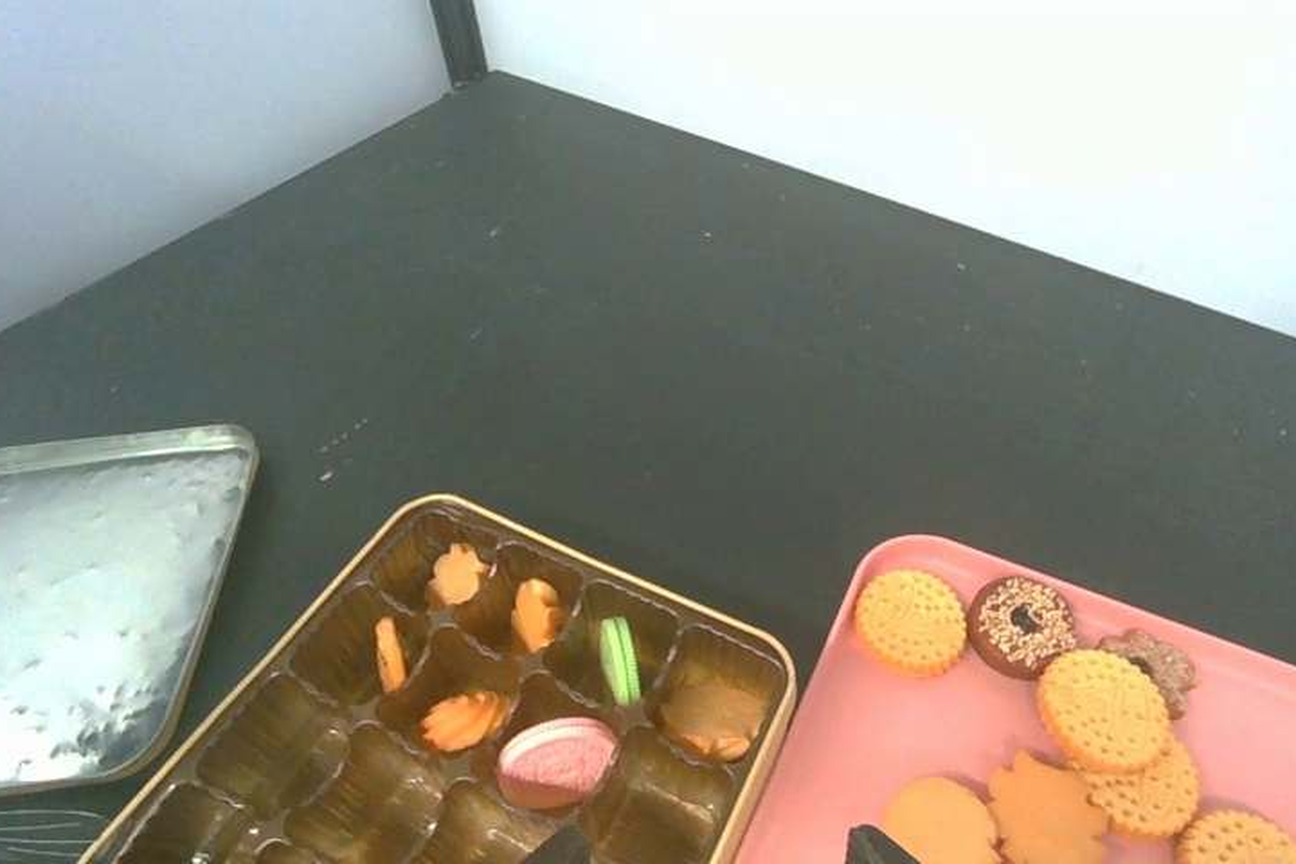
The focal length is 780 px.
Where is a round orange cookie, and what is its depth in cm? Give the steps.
Position in the image: (911, 620)
Endpoints: (855, 623), (965, 623)
Size in the image = 965 - 855 = 110 px
Physical size ≈ 4.7 cm
Depth = focal length * physical size / size in the image = 780 * 4.7 / 110 = 33.3 cm
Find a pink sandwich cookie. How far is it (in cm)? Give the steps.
Position in the image: (557, 756)
Endpoints: (497, 777), (615, 751)
Size in the image = sqrt((615 - 497)^2 + (777 - 751)^2) = 121 px
Physical size ≈ 4.1 cm
Depth = focal length * physical size / size in the image = 780 * 4.1 / 121 = 26.4 cm
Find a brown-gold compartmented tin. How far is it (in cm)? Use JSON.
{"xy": [312, 769], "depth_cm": 28.9}
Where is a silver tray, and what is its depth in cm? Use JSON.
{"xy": [94, 521], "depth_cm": 39.1}
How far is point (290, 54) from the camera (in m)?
0.648
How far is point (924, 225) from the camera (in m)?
0.558
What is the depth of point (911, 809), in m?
0.280
